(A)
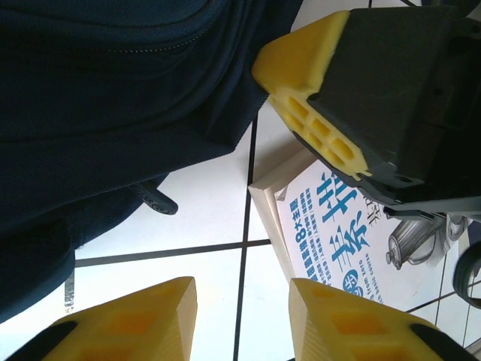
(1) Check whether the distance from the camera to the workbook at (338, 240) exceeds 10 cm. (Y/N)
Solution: Y.
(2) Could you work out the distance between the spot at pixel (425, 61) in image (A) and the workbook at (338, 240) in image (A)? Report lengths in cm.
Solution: Just about 15 cm.
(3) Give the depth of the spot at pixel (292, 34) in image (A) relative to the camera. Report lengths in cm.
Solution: It's 12 cm away.
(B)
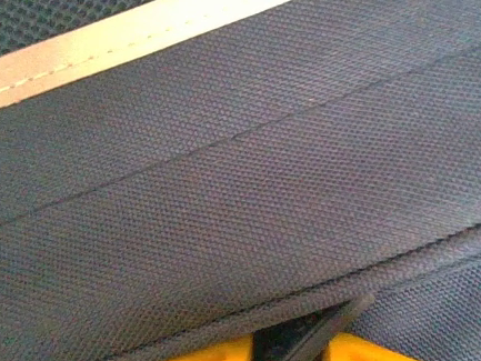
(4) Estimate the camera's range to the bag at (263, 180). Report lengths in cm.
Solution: 8 cm.
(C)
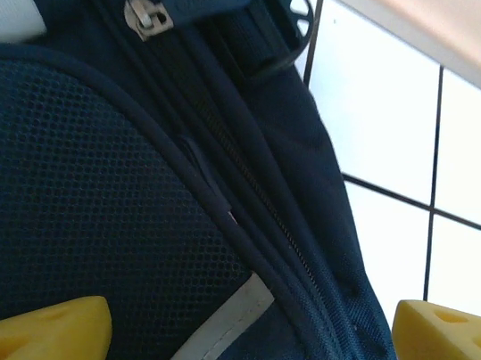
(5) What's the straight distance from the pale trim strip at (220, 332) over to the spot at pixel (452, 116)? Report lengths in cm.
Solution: They're about 21 cm apart.
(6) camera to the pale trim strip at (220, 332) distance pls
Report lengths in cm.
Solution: Approximately 9 cm.
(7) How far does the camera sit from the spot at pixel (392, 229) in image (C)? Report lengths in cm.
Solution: I'd estimate 19 cm.
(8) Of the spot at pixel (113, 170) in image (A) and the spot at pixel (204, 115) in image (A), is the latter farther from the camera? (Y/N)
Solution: Y.
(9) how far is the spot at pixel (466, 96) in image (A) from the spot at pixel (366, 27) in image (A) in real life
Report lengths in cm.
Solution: The distance is about 4 cm.
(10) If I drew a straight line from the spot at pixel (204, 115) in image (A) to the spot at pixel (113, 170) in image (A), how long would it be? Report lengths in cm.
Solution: My estimate is 5 cm.
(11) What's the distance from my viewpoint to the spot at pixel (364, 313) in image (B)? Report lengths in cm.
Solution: The spot at pixel (364, 313) in image (B) sits about 8 cm away.
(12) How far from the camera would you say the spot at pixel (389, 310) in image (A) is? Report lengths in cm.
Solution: The spot at pixel (389, 310) in image (A) sits about 7 cm away.
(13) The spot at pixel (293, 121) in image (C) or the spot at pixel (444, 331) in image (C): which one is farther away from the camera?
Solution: The spot at pixel (293, 121) in image (C), it's more distant.
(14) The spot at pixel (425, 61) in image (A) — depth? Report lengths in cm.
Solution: Approximately 10 cm.
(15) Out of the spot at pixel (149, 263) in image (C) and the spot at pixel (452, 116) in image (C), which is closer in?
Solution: Going with the spot at pixel (149, 263) in image (C).
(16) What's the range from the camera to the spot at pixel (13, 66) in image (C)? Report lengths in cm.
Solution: It's roughly 9 cm from the lens.
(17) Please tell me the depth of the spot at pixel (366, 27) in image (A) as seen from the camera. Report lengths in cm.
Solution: The depth is 10 cm.
